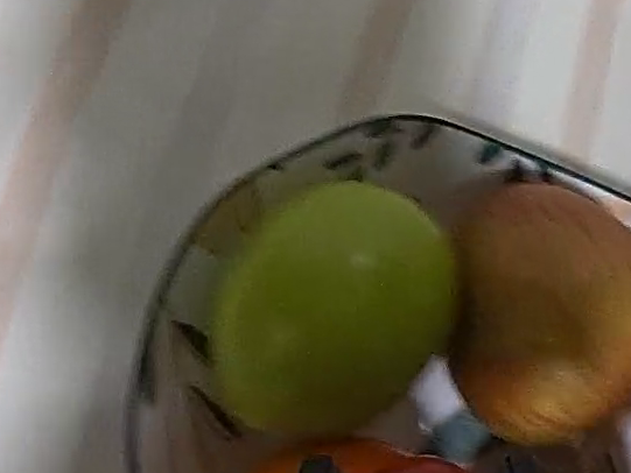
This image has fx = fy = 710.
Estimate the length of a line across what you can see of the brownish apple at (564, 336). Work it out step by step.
True size ≈ 6.6 cm
Opposite edges: (560, 443), (570, 189)
Size in pixels = √((570 - 560)² + (443 - 189)²) = 254 px
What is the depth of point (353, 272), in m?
0.15
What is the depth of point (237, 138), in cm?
19.9
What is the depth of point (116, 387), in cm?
18.1
